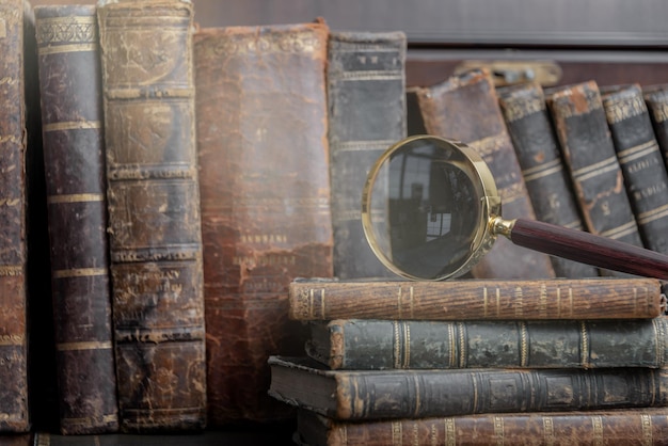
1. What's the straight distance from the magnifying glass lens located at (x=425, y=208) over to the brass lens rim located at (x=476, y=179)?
About 3.3cm.
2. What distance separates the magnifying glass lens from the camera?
About 80.7cm.
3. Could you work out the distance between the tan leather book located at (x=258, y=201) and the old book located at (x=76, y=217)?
About 10.7cm.
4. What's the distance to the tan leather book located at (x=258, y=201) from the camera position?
About 83.9cm.
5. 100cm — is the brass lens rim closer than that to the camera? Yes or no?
Yes.
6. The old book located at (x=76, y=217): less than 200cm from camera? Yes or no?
Yes.
